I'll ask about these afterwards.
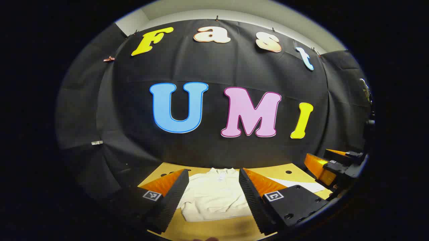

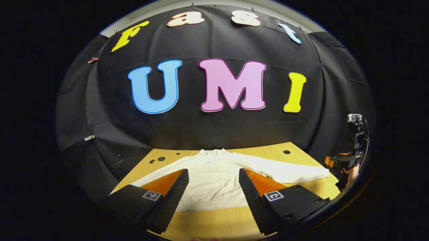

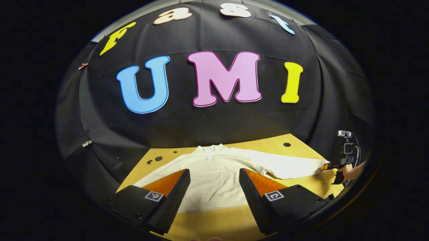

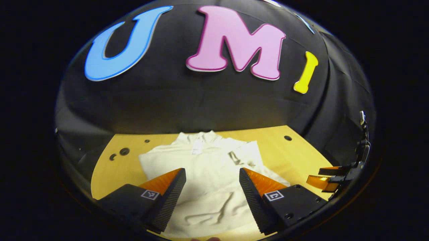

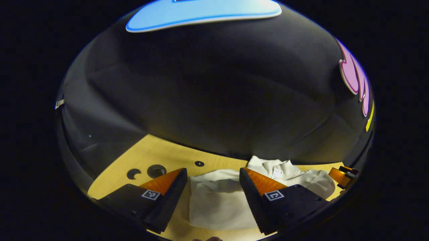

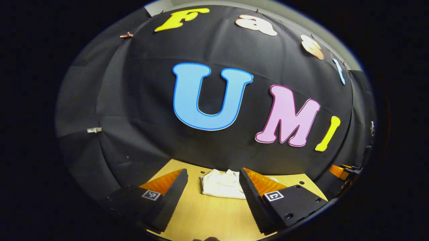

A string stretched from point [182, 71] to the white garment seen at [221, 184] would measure 658mm.
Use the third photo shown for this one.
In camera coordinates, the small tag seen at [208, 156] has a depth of 603mm.
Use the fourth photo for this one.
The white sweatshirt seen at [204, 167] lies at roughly 343mm from the camera.
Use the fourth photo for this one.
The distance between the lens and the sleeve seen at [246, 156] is 372mm.
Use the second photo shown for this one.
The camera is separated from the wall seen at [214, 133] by 636mm.
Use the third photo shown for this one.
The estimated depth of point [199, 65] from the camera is 422mm.
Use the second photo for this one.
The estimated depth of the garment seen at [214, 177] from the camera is 459mm.
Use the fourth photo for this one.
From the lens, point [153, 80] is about 271mm away.
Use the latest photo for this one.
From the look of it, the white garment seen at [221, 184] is 493mm from the camera.
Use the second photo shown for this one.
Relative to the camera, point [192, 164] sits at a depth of 562mm.
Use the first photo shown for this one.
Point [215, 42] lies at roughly 472mm from the camera.
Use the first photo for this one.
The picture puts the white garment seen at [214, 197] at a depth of 425mm.
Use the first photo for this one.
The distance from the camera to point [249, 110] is 566mm.
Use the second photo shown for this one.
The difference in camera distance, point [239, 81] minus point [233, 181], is 66mm.
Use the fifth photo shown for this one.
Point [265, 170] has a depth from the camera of 255mm.
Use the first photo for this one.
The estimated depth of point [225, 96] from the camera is 552mm.
